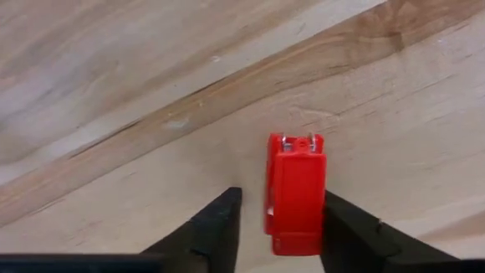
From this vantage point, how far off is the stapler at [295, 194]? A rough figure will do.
It's roughly 8cm from the lens.
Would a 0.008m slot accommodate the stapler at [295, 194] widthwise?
no
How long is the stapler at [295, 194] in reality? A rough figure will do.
It comes to about 4cm.
